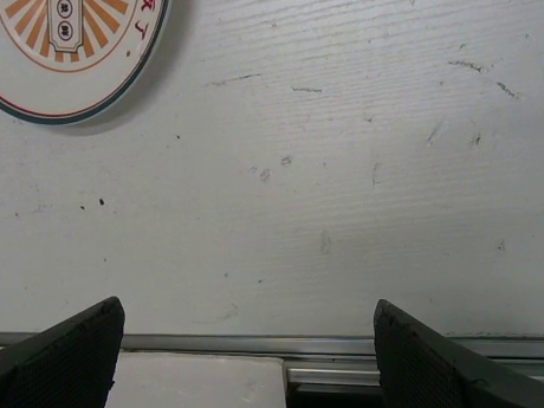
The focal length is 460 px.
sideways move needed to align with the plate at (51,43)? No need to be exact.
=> 13cm left.
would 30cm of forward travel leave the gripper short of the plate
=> No.
